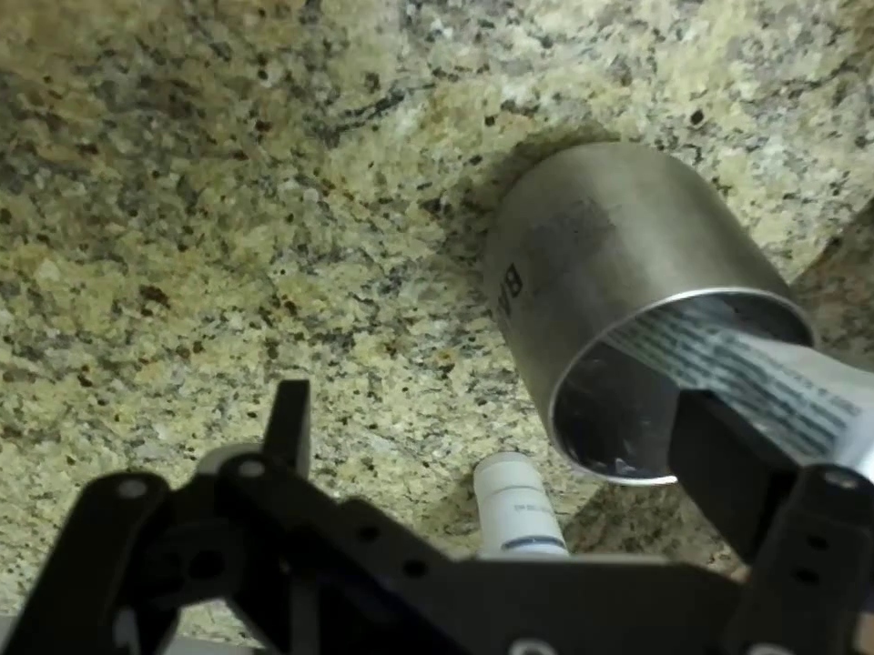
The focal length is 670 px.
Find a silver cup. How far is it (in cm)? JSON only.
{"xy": [618, 239], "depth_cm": 21.1}
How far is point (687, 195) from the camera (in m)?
0.226
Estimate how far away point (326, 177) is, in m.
0.263
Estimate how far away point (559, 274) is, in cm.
21.6
